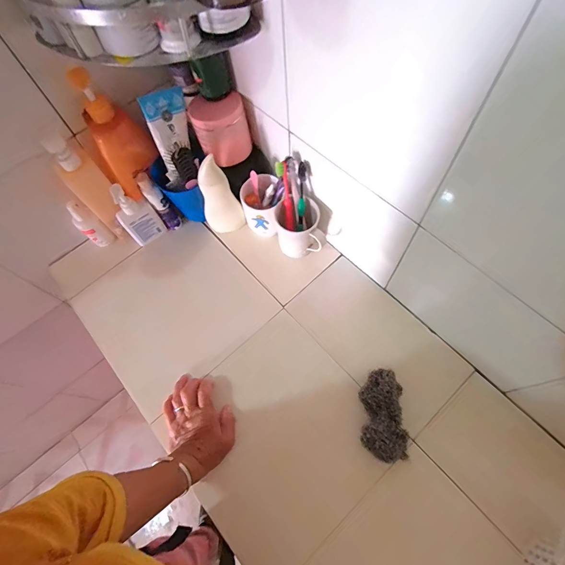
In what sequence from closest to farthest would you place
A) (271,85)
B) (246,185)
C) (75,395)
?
(271,85) < (246,185) < (75,395)

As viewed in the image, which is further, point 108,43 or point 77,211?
point 77,211

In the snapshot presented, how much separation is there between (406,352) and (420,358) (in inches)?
1.00

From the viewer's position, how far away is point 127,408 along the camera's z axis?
49.44 inches

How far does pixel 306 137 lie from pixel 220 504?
57.2cm

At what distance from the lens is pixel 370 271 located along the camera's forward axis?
0.63 metres

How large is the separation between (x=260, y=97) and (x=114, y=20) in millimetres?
235

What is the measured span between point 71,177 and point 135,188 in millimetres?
98

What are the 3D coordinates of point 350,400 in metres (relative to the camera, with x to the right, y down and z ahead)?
(0.114, 0.198, 0.569)

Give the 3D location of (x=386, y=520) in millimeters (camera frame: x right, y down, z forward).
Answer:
(155, 354, 502)

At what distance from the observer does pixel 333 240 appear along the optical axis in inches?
25.01

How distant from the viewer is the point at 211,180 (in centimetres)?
57.1

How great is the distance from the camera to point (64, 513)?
0.30m

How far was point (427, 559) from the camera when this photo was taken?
0.49m

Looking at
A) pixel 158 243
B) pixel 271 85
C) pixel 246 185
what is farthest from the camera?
pixel 158 243

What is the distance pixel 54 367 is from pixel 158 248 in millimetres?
454

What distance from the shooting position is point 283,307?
0.63 metres

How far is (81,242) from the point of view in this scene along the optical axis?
2.255ft

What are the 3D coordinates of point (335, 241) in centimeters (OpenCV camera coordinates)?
(9.9, -7.6, 63.6)

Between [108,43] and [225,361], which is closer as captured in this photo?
[108,43]

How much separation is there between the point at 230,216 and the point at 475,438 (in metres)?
0.57

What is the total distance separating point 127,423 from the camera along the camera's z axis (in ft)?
4.10

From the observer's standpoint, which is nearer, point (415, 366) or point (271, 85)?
point (271, 85)
